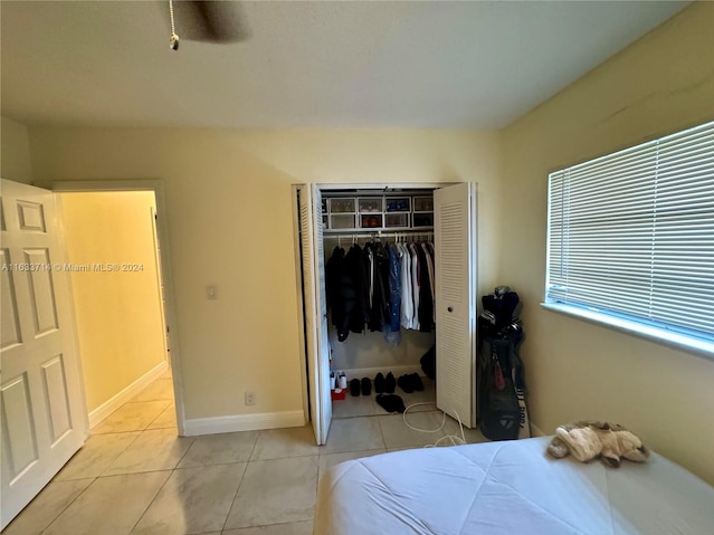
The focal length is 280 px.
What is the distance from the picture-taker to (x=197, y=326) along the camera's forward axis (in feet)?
7.28

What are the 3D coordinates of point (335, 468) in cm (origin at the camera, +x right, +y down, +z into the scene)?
(-9, 85, 118)

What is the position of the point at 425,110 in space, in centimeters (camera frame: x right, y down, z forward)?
(47, -109, 193)

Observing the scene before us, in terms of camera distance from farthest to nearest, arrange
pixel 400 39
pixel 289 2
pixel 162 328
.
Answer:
pixel 162 328 > pixel 400 39 > pixel 289 2

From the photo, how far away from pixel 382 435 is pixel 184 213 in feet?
7.57

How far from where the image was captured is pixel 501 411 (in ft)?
6.60

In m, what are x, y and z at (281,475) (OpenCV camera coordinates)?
(-0.50, 1.37, 1.83)

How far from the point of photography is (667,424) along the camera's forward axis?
1.24 metres

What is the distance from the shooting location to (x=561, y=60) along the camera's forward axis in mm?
1439

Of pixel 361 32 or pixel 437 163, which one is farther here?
pixel 437 163

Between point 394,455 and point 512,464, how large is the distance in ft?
1.56

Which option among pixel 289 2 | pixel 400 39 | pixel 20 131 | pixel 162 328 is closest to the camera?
pixel 289 2

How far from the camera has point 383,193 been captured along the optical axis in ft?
9.21

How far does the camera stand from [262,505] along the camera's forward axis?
160 cm

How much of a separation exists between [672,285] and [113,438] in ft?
12.3

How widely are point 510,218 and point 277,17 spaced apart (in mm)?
2016

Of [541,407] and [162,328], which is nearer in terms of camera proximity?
[541,407]

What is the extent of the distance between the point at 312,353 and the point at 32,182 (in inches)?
93.4

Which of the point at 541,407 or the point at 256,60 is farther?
the point at 541,407

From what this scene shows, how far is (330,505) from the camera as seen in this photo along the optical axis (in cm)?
99

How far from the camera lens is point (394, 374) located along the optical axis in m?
3.15

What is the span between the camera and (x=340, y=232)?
9.41 feet

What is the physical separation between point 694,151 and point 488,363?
1.57m
